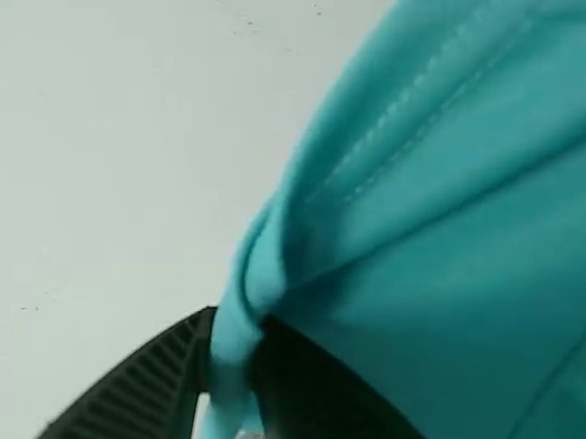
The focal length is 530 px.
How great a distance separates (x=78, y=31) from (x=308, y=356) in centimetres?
18.5

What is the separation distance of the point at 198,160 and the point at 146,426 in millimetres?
185

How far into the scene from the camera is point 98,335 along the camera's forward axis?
0.308 metres

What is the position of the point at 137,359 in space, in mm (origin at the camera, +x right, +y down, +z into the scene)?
(-32, 29, 108)

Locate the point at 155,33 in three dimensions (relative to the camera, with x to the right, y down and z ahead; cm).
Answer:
(-6.0, -8.1, 23.2)

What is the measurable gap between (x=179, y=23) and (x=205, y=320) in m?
0.154

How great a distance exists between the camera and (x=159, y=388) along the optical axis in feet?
0.327

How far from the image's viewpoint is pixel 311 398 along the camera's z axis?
10.0 cm

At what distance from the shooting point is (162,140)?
25.4cm

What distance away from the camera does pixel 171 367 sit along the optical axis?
10.7cm

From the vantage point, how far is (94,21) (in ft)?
0.744

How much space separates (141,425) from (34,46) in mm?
197

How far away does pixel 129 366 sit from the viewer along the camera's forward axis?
0.105 m

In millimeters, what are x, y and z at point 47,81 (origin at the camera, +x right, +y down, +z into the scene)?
(-110, -62, 235)

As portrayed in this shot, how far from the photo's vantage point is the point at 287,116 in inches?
10.07

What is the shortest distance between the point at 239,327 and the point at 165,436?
0.126ft

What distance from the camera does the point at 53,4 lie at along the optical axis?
22.1 centimetres
